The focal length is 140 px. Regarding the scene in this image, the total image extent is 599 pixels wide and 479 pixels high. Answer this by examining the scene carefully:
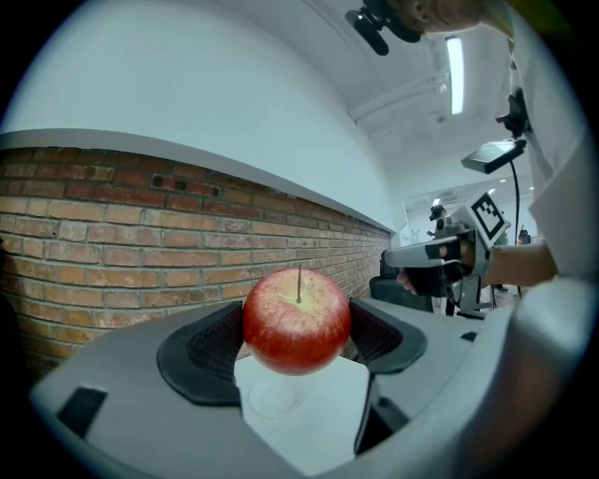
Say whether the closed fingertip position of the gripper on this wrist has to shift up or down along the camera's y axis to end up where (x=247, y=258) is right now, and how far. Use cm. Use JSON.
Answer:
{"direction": "down", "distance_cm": 2.8}

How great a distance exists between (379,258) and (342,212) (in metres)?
1.175

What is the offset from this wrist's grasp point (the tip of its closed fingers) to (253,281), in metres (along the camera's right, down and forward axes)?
(-0.182, 0.116, 0.402)

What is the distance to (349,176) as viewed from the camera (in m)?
0.975

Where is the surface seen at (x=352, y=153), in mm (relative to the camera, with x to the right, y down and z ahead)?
(490, -762, 1138)

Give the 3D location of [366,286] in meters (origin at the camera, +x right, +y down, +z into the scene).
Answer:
(0.706, 0.522, 1.348)

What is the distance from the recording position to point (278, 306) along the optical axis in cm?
7.2

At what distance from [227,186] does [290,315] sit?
53.4 centimetres

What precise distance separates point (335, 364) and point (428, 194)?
354.5cm

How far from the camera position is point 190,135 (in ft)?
0.870

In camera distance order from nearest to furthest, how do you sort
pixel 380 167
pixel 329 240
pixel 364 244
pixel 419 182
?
pixel 329 240 < pixel 364 244 < pixel 380 167 < pixel 419 182

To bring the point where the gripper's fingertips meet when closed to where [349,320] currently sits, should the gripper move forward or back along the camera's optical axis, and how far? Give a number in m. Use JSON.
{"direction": "back", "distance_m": 0.034}

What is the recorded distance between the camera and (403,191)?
8.542 feet

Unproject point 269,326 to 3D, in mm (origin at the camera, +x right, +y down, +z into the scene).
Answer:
(-15, 46, 65)

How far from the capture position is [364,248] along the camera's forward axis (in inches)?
54.63

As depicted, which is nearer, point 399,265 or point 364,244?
point 399,265

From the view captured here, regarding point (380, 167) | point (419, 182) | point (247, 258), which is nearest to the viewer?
point (247, 258)

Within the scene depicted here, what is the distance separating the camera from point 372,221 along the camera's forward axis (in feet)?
4.436

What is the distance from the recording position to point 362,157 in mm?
1383

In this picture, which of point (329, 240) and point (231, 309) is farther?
point (329, 240)

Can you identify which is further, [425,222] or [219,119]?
[425,222]

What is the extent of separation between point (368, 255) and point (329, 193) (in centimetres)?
105.3

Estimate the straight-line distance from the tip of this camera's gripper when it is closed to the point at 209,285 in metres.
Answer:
0.424

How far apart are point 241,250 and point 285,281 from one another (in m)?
0.452

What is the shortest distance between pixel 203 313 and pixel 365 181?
152.7 centimetres

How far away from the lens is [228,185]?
0.478m

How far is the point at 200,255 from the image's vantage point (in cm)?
39.1
